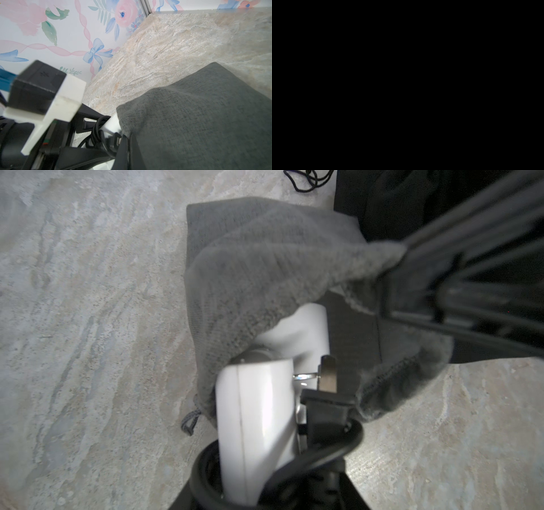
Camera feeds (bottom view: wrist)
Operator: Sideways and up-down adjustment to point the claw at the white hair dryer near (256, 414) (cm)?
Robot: Left 0.4 cm / up 3.8 cm.
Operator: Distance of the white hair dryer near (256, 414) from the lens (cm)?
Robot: 6.5 cm.
